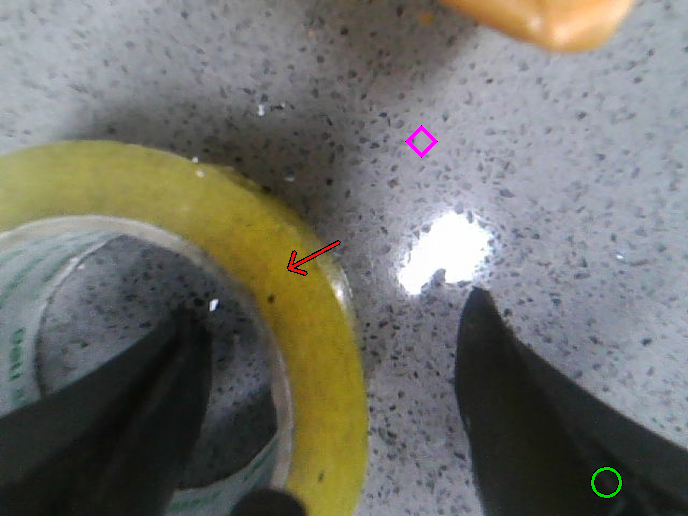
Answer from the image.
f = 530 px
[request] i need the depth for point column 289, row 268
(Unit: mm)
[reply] 104 mm
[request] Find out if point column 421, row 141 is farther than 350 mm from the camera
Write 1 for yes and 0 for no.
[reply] 0
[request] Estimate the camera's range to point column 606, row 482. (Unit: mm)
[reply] 65 mm
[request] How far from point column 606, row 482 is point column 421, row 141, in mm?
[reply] 104 mm
